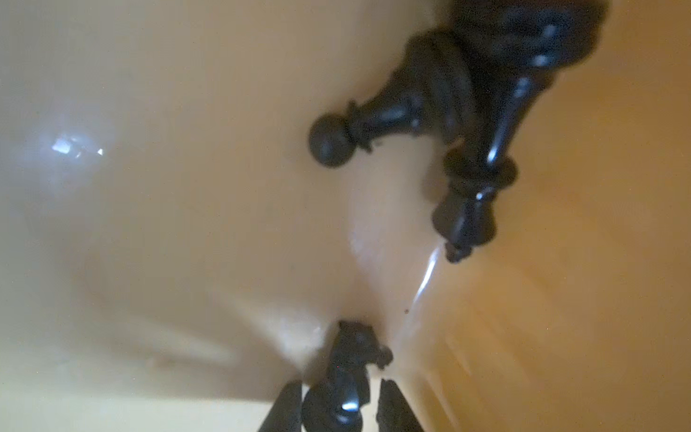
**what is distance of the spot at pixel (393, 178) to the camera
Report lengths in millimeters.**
It's 66 mm away.

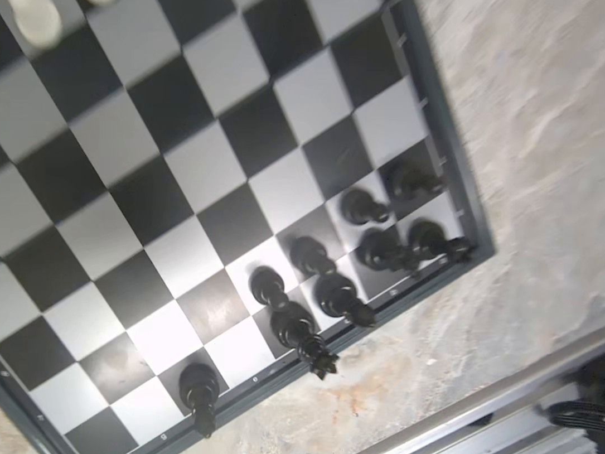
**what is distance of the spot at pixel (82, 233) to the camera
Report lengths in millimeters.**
It's 146 mm away.

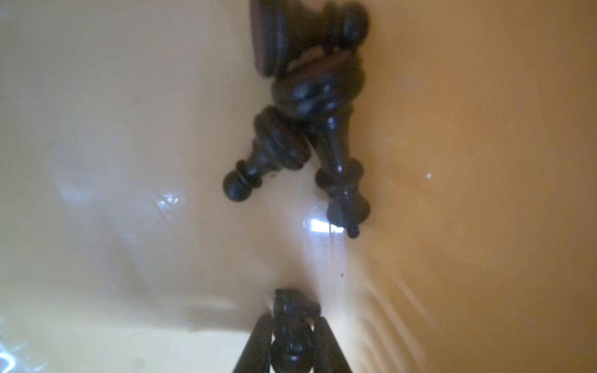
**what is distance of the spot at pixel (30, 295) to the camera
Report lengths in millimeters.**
It's 68 mm away.

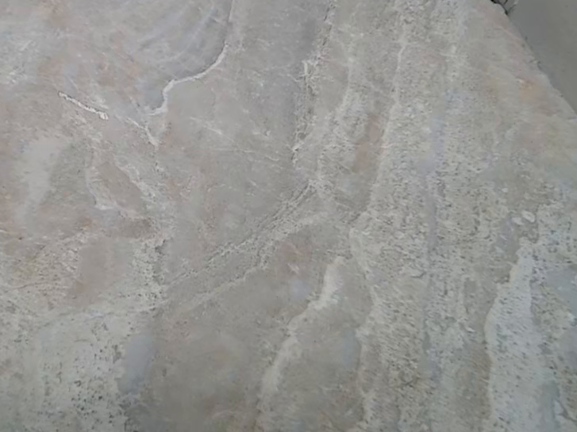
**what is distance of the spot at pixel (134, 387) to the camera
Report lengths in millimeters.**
It's 172 mm away.

